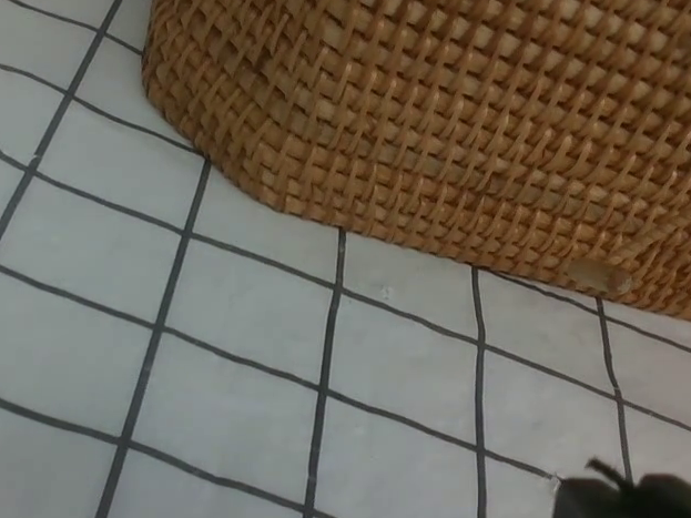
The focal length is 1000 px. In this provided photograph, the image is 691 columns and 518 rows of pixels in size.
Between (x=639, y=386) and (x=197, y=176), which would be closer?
(x=197, y=176)

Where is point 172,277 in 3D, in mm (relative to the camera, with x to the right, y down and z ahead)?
(-47, 5, 270)

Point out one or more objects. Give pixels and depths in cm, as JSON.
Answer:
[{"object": "basket wall", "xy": [517, 85], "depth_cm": 28.5}]

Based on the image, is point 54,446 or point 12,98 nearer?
point 54,446

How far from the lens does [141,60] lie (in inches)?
13.16

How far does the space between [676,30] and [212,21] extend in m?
0.13

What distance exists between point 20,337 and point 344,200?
11.2cm

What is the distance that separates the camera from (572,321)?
0.34 m

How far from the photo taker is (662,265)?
34.1cm

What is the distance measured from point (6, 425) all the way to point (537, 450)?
0.484 ft

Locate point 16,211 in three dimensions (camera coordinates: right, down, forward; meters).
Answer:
(-0.088, -0.013, 0.262)

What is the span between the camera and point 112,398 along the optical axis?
0.23 metres

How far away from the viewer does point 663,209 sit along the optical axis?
0.32m

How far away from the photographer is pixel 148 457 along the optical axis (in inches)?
8.92

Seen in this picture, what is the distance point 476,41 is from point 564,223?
0.07 m

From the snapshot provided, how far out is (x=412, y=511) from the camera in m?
0.25

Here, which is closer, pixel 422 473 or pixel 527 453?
pixel 422 473

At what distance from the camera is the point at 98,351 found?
242 millimetres
